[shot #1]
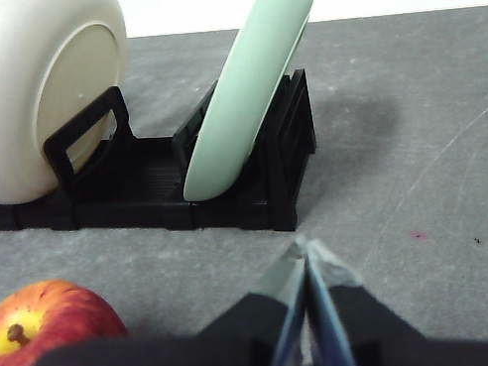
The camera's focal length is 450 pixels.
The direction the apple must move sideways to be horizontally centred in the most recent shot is right.
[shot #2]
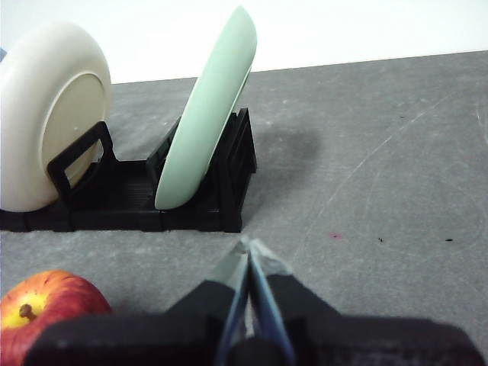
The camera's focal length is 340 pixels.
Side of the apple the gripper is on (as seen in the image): right
